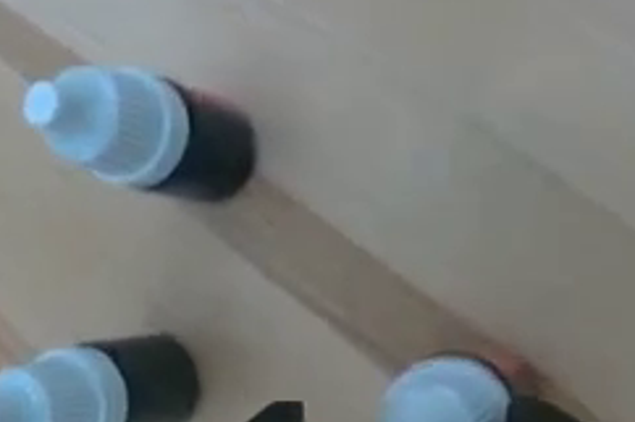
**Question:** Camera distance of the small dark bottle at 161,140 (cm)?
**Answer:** Depth: 13.1 centimeters.

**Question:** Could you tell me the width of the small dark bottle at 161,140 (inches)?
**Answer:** That'd be about 0.7 inches.

